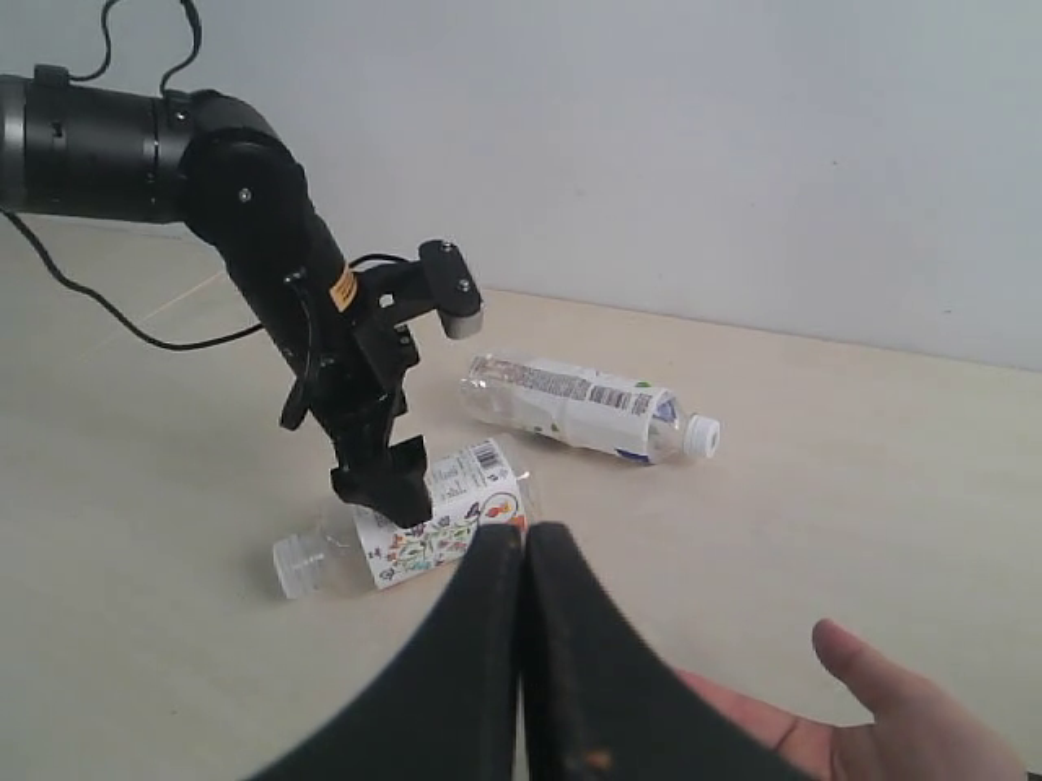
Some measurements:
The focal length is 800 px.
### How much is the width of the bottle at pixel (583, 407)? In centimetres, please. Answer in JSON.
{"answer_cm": 5.8}

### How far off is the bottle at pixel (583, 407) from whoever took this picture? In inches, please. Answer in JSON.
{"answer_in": 24.0}

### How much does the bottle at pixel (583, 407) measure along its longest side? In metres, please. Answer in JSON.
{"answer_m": 0.216}

